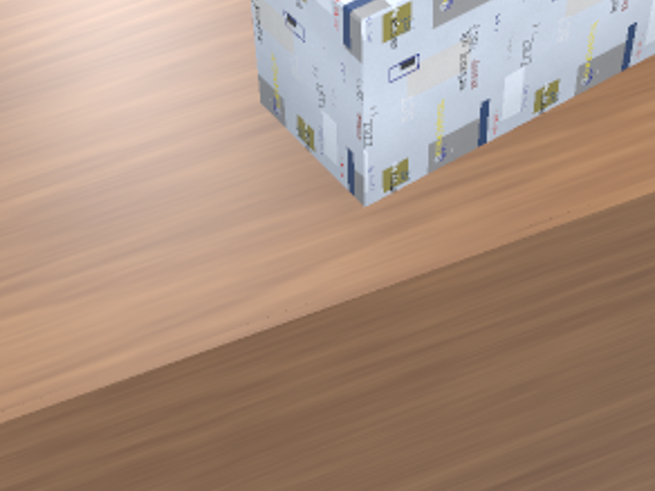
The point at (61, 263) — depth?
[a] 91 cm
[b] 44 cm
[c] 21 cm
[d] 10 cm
[b] 44 cm

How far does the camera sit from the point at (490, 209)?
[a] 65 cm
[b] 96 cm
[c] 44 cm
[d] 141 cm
[c] 44 cm

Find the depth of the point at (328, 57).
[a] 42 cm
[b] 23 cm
[a] 42 cm

